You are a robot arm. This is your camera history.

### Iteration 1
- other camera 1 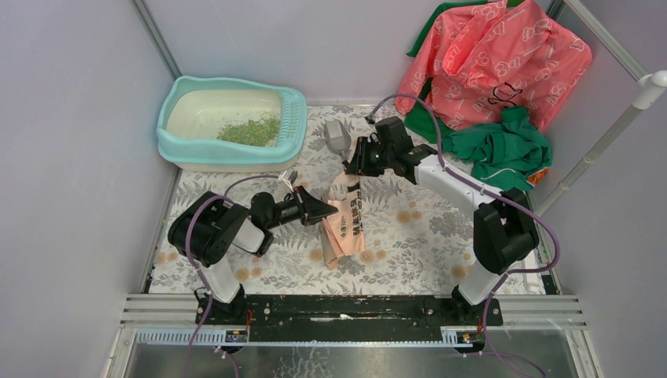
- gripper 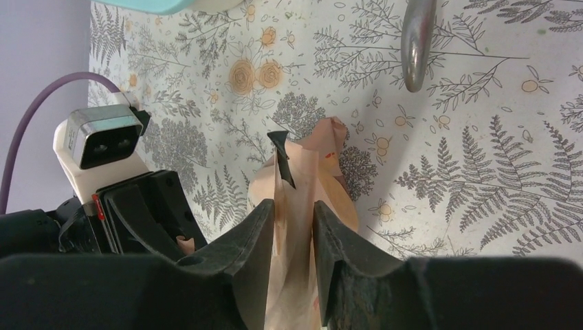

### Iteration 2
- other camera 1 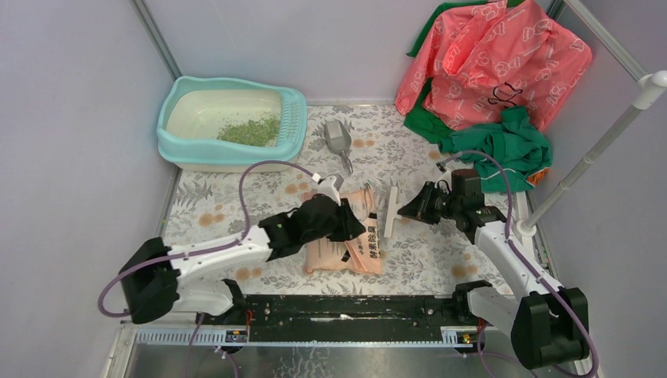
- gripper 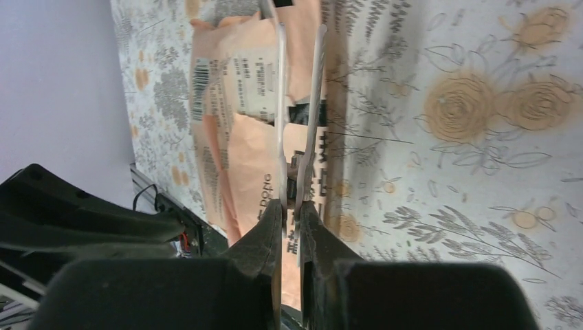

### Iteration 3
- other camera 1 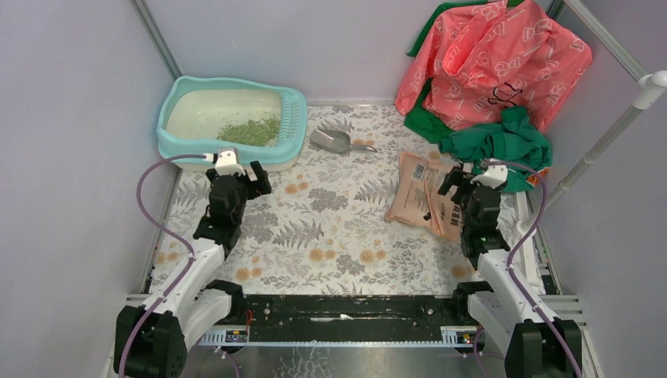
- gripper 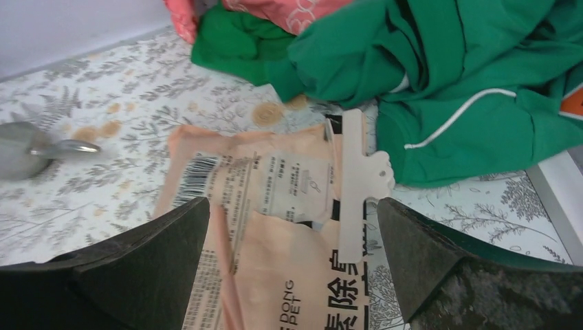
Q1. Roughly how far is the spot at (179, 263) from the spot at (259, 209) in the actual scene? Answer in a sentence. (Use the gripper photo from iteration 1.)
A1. I'd say 2.2 inches.

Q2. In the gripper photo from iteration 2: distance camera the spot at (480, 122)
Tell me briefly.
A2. Maybe 7.2 inches.

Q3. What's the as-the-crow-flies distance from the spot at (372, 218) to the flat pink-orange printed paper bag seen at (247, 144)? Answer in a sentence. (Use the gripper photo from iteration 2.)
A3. The distance is about 5.3 inches.

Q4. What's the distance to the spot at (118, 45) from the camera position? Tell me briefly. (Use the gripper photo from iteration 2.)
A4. Approximately 25.8 inches.

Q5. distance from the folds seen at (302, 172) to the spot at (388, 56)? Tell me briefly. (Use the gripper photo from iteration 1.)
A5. 6.9 inches or so.

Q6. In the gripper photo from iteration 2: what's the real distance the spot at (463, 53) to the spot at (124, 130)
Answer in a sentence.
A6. It's about 31.1 inches.

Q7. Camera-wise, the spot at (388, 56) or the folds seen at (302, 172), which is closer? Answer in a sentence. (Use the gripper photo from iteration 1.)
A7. The folds seen at (302, 172) sit closer.

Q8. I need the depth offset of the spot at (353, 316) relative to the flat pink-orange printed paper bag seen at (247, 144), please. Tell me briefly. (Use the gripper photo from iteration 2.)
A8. Around -10.3 inches, I think.

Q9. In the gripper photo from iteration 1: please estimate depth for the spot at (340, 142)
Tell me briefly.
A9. Depth: 11.0 inches.

